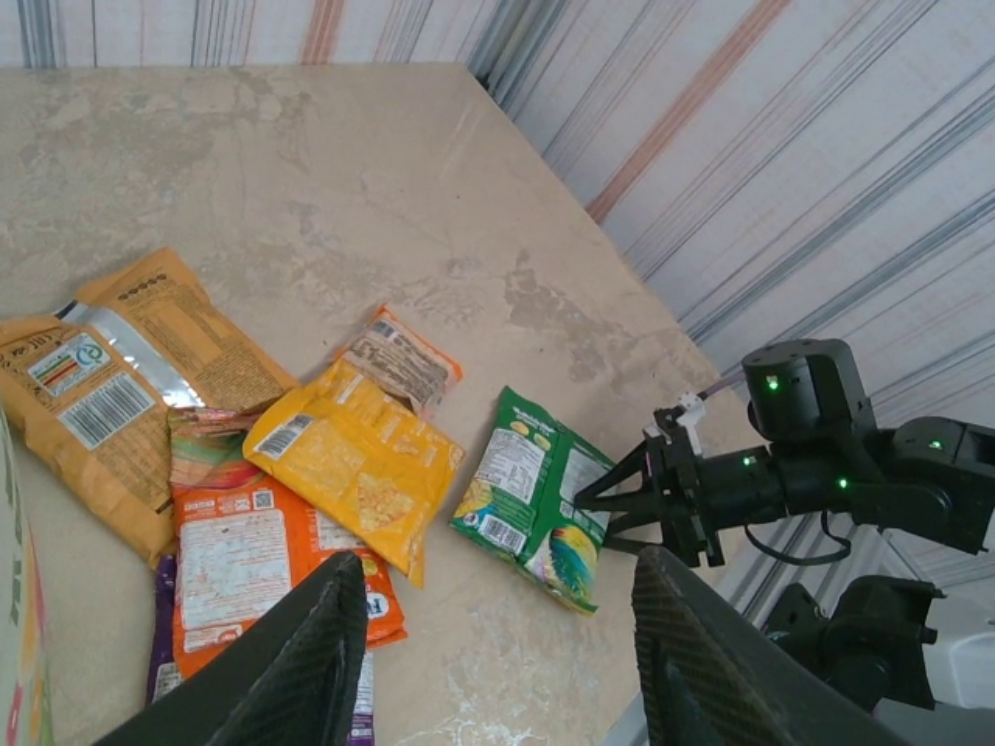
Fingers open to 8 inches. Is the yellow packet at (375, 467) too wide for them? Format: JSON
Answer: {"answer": false}
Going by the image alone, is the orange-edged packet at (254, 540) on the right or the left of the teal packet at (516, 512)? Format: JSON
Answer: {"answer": "left"}
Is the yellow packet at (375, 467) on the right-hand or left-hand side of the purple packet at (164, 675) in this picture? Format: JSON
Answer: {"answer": "right"}
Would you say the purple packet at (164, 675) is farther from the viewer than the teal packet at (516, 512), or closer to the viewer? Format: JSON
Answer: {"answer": "closer"}
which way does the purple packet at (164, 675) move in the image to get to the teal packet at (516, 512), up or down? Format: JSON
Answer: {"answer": "up"}
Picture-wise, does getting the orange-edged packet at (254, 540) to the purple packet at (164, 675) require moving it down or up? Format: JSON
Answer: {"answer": "down"}
